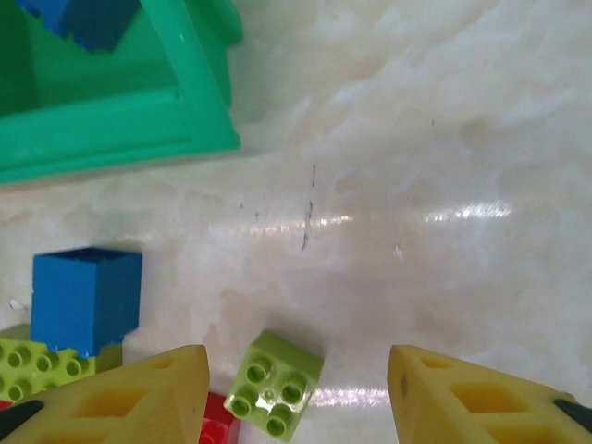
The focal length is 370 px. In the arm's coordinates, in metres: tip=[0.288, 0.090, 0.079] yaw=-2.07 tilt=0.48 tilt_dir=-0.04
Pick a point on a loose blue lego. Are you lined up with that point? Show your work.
Loose blue lego: pixel (86, 296)
Where the gripper would land: (332, 301)
Error right in the picture ≈ -0.098 m
Error up in the picture ≈ 0.005 m
Picture right, in the arm's axes = (cos(yaw), sin(yaw)) = (cos(-2.07), sin(-2.07)) = (-0.479, -0.878)
Picture up, in the arm's axes = (-sin(yaw), cos(yaw)) = (0.878, -0.479)
Move = error right × picture right + error up × picture up = -0.098 × (-0.479, -0.878) + 0.005 × (0.878, -0.479) = (0.051, 0.084) m
New position = tip + move = (0.288, 0.090) + (0.051, 0.084) = (0.339, 0.174) m
Length of the move = √(0.051² + 0.084²) = 0.098 m
Lined up (within 0.02 m)? 0.098 ≥ 0.02, so no
